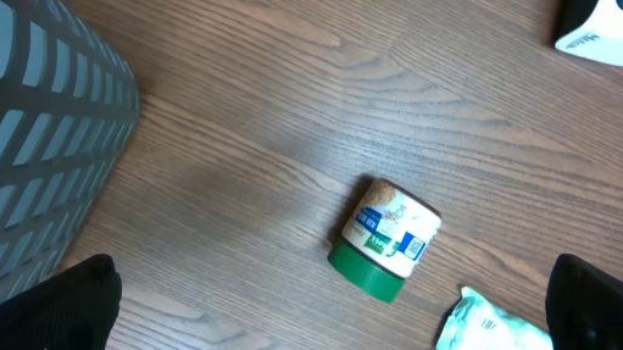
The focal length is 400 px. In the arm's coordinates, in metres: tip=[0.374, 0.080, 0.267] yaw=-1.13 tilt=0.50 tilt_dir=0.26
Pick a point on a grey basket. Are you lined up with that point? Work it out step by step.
Grey basket: pixel (31, 114)
Spot straight below the gripper: (282, 184)
Offset right in the image: about -0.107 m
Offset up in the image: about 0.045 m
Image right, in the arm's axes = (cos(yaw), sin(yaw)) = (cos(-1.13), sin(-1.13)) = (0.427, -0.904)
Image up, in the arm's axes = (-sin(yaw), cos(yaw)) = (0.904, 0.427)
Move = offset right * image right + offset up * image up = -0.107 * (0.427, -0.904) + 0.045 * (0.904, 0.427) = (-0.005, 0.116) m
Goal = tip + move = (0.374, 0.080) + (-0.005, 0.116) = (0.369, 0.196) m
Distance to move = sqrt((-0.005)^2 + 0.116^2) = 0.116 m
Lined up (within 0.02 m)? 0.116 >= 0.02, so no
